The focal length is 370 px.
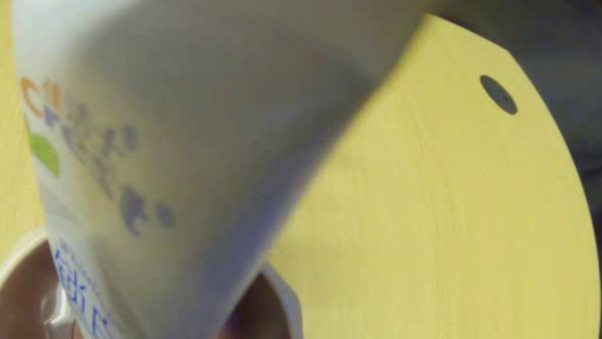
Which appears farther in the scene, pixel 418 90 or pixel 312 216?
pixel 418 90

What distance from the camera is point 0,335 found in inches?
2.00

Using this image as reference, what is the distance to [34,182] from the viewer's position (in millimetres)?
156

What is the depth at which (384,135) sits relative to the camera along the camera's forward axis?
250mm

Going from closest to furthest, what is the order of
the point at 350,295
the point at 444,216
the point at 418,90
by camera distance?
the point at 350,295, the point at 444,216, the point at 418,90

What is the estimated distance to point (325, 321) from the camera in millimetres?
176

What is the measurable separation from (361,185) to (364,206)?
0.047 feet

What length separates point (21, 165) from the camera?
15.7 cm

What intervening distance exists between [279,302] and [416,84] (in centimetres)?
27.1

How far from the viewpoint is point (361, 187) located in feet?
0.728

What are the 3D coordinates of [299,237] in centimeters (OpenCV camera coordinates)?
(-0.1, 4.0, 19.2)

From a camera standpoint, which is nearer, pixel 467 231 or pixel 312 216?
pixel 312 216

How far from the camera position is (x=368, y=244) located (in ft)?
0.676

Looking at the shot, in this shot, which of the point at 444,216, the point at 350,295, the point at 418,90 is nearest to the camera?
the point at 350,295

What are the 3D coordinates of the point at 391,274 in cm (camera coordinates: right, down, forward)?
(5.6, 6.3, 20.3)

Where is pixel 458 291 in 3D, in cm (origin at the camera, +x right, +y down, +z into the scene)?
(11.2, 7.7, 21.8)

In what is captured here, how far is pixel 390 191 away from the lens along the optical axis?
0.750 feet

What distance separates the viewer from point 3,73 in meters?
0.182

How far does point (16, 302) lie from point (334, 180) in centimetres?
18.1

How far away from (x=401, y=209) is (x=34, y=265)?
0.204 metres

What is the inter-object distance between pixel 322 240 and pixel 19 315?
6.16 inches

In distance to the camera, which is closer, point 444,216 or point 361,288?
point 361,288

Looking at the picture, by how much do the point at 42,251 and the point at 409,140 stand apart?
0.241 meters
